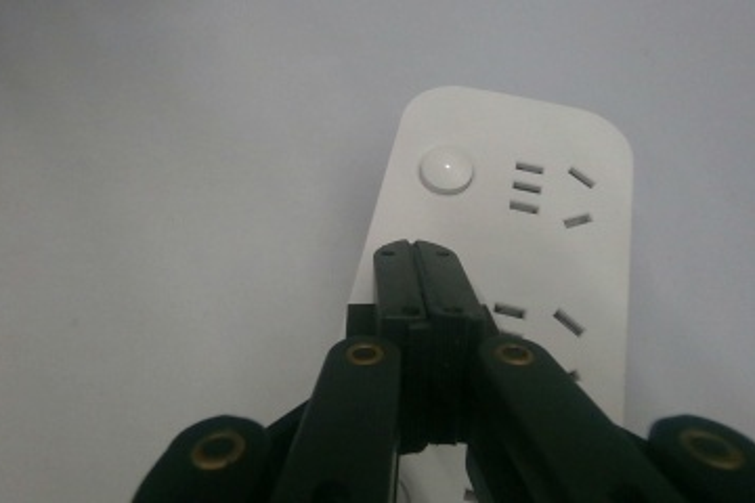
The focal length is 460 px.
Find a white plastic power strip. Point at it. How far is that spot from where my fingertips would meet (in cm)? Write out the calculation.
Where the fingertips would meet: at (397, 286), depth ~ 11.2 cm
White plastic power strip: at (506, 185), depth ~ 12.3 cm
Forward = object depth - fingertip depth = 12.3 - 11.2 = 1.1 cm
Right of the fingertips ~ 3.0 cm
Down from the fingertips ~ -2.7 cm
Straight-line distance = sqrt(forward**2 + right**2 + down**2) = sqrt(1.1**2 + 3.0**2 + (-2.7)**2) = 4.2 cm
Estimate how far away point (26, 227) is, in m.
0.154
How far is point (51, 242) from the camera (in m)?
0.152
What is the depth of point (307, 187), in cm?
16.0
